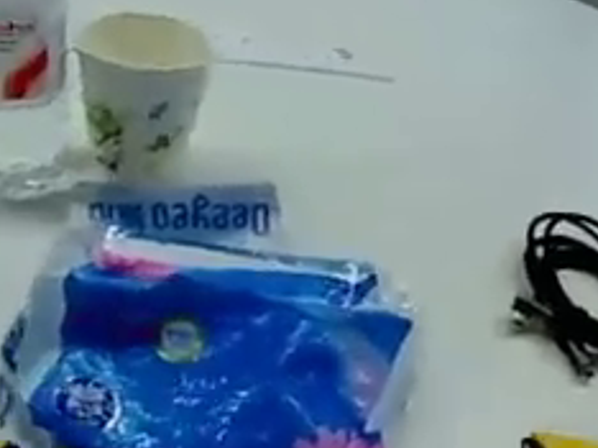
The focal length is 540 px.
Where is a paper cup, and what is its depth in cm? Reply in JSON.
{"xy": [144, 119], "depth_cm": 25.7}
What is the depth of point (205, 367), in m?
0.19
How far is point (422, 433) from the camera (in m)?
0.22
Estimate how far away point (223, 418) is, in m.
0.18
